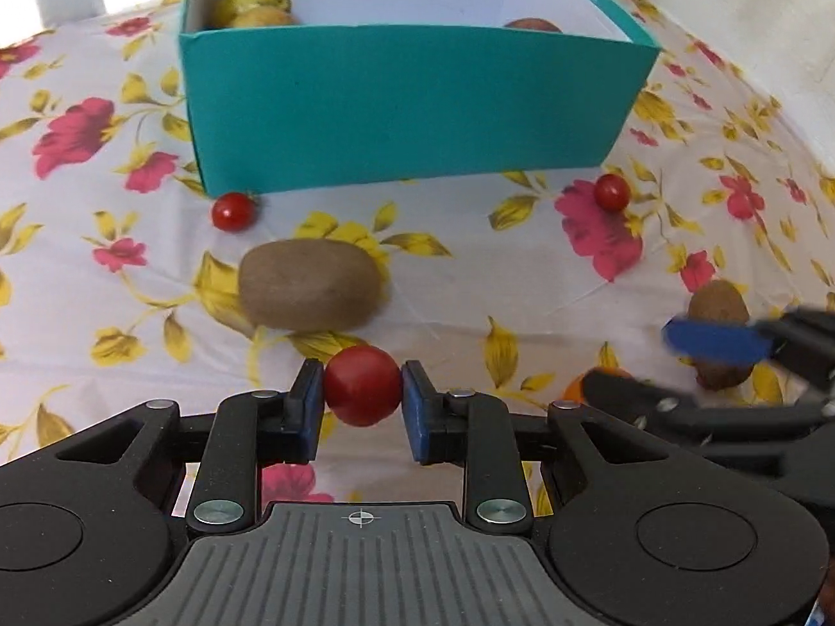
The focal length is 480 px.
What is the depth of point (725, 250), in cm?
29.5
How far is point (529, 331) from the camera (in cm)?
24.3
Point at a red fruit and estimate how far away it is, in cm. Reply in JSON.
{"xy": [363, 376], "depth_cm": 12.4}
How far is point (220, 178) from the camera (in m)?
0.26
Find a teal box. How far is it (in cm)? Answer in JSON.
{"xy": [402, 74], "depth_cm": 22.8}
